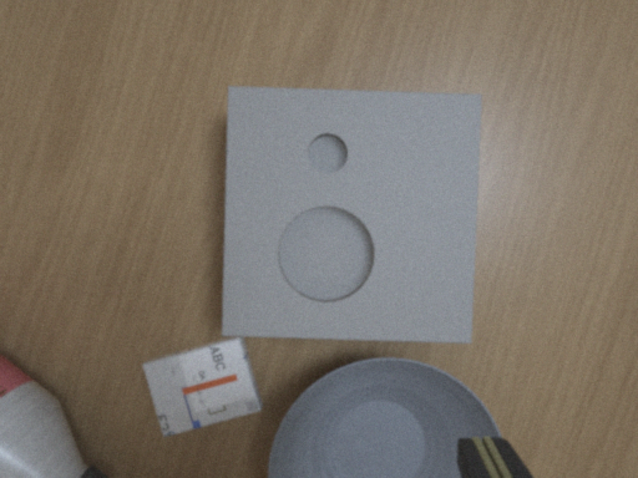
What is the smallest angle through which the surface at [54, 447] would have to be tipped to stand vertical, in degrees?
16
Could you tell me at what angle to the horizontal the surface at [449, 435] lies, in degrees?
39
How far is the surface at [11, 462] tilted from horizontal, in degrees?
40
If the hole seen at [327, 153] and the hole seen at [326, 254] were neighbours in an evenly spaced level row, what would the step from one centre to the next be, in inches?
2
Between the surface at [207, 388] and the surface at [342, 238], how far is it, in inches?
4
